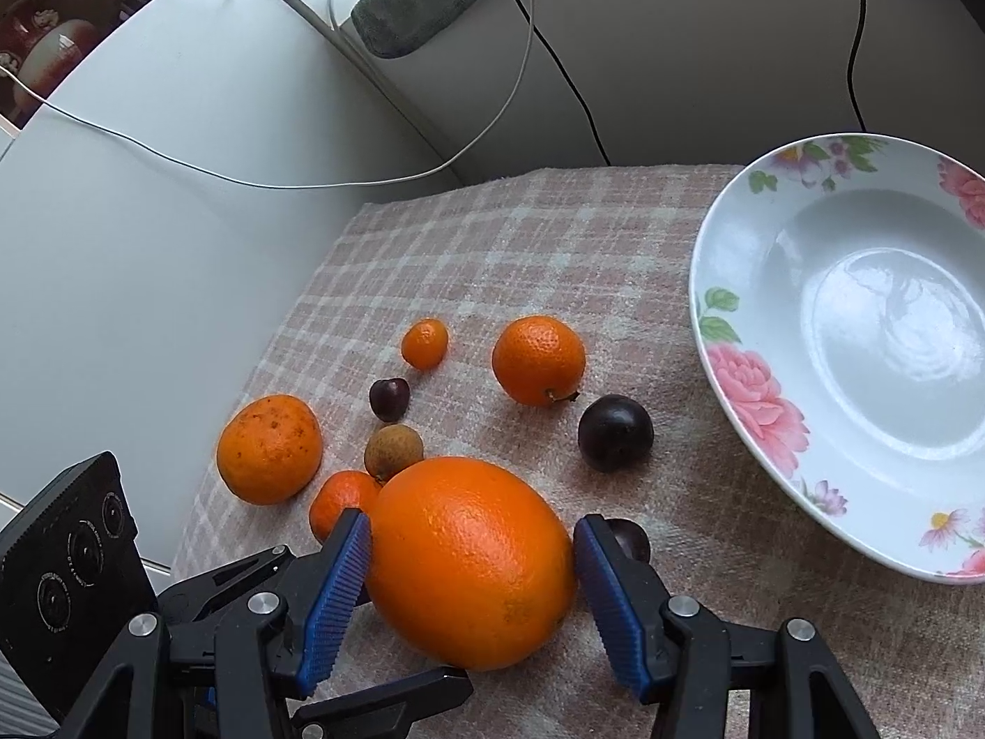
Q1. Which of the kumquat seen at (423, 343) or the big orange seen at (466, 561) sits with a smaller gap to the image's upper border?
A1. the kumquat

Q2. First claim: the kumquat seen at (423, 343) is not nearer the camera than the big orange seen at (466, 561). Second claim: the big orange seen at (466, 561) is not nearer the camera than the kumquat seen at (423, 343). Which is mistaken, the first claim or the second claim?
A2. the second claim

Q3. A rope from the camera is just long enough to reach the kumquat seen at (423, 343). Would it reach the big orange seen at (466, 561) too?
A3. yes

